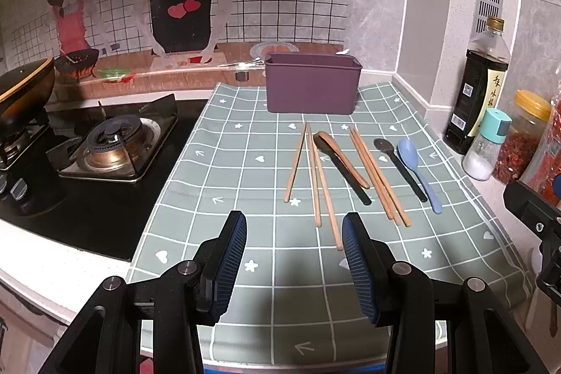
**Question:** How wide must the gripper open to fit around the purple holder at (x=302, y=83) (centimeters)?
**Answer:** 18.1 cm

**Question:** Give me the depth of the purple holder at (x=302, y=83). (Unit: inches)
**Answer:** 19.5 in

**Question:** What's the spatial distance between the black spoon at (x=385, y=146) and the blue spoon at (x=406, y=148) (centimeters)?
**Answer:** 4.2 cm

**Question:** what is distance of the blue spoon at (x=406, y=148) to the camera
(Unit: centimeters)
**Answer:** 40.9 cm

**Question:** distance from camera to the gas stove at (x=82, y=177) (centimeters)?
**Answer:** 33.1 cm

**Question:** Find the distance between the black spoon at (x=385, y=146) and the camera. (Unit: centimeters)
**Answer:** 44.0 cm

